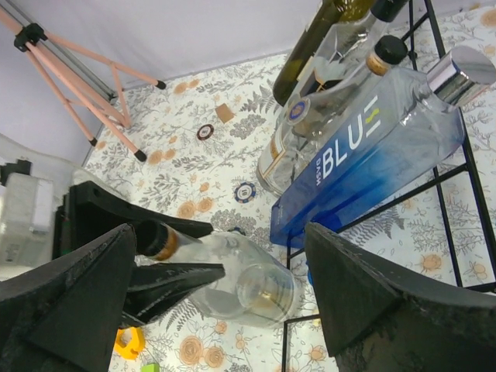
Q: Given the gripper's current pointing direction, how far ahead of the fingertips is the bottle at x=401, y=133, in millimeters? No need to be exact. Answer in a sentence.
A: The along-axis distance from the fingertips to the bottle at x=401, y=133 works out to 102 mm.
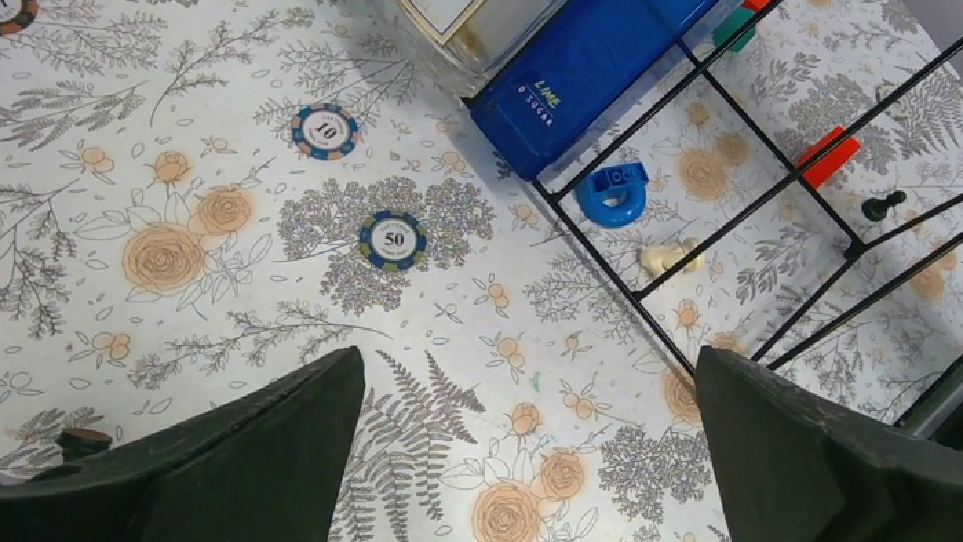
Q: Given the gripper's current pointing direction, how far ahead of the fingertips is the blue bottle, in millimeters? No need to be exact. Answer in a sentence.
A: The along-axis distance from the fingertips to the blue bottle works out to 232 mm.
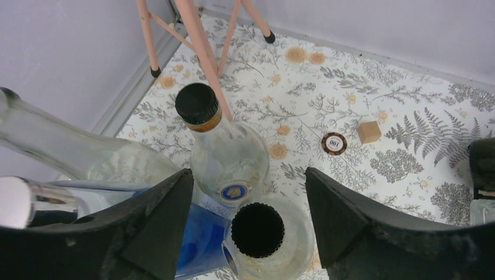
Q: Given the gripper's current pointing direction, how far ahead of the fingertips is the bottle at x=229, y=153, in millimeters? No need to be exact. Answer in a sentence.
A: The along-axis distance from the fingertips to the bottle at x=229, y=153 works out to 58 mm.
